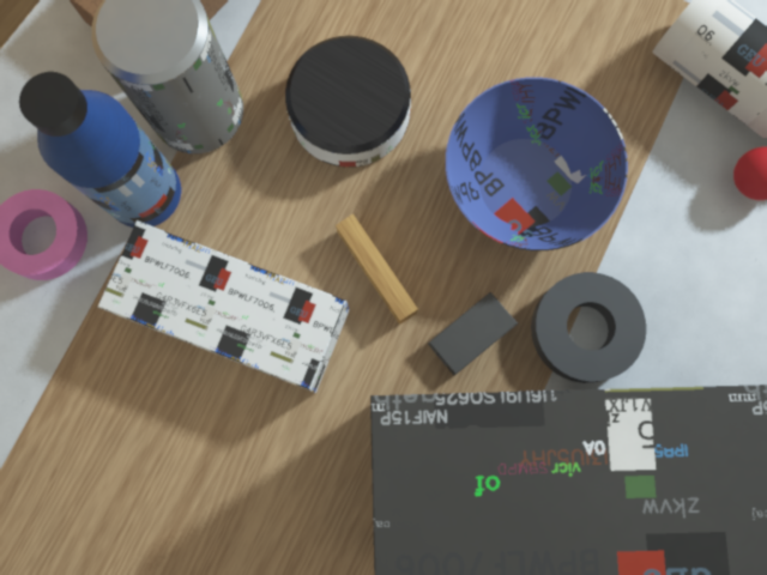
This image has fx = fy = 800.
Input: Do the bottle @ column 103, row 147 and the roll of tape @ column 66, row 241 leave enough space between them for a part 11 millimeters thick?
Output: Yes.
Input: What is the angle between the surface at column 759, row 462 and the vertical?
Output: Approx. 90°.
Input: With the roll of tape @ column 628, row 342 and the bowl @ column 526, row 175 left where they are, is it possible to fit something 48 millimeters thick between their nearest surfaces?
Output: No.
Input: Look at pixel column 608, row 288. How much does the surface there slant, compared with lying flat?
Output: Approx. 0°.
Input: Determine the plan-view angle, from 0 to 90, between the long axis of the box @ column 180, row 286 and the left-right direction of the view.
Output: Approx. 21°.
